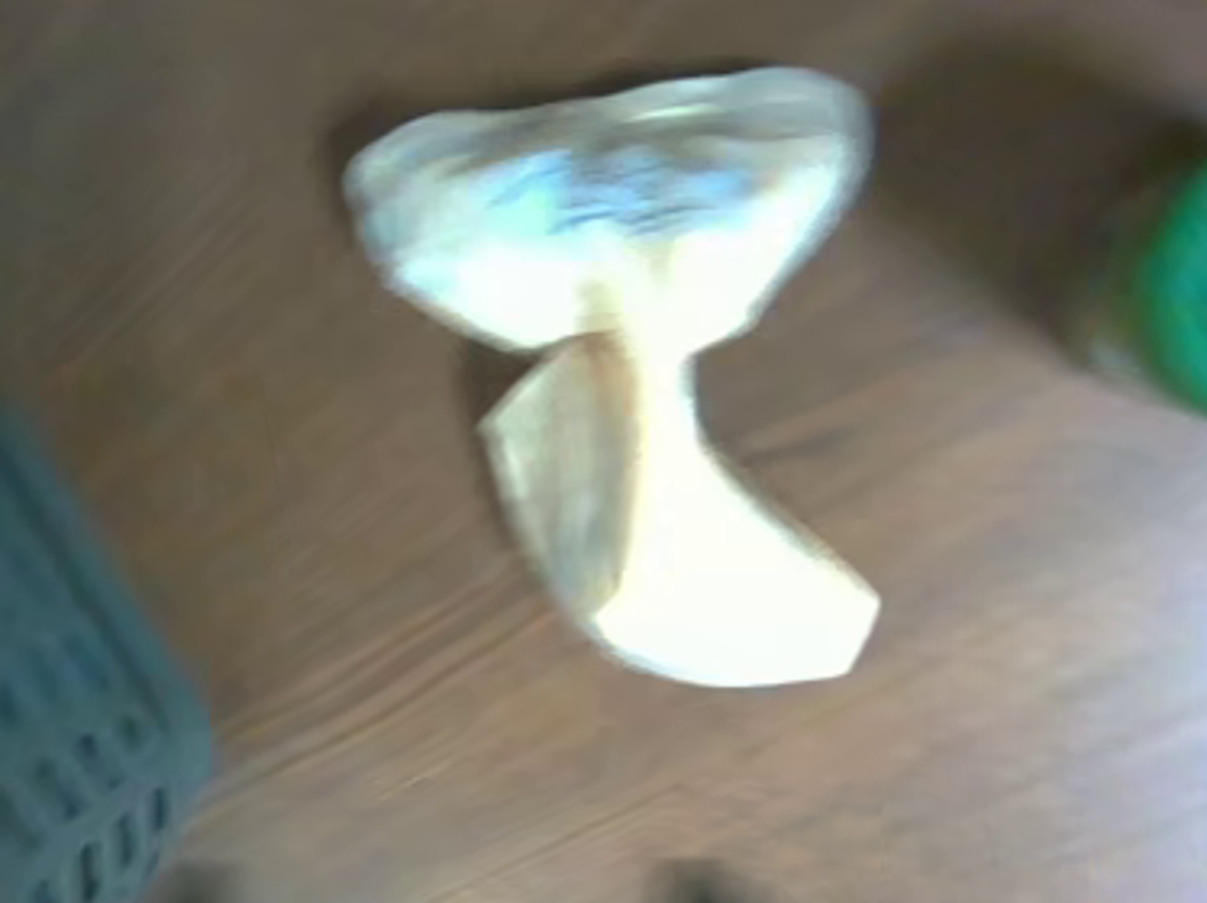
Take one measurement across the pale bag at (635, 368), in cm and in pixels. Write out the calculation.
Actual size: about 16.9 cm
Endpoints: (599, 101), (679, 679)
Apparent size = sqrt((679 - 599)^2 + (679 - 101)^2) = 584 px
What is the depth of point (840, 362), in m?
0.318
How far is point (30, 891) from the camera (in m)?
0.295
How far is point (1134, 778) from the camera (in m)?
0.314
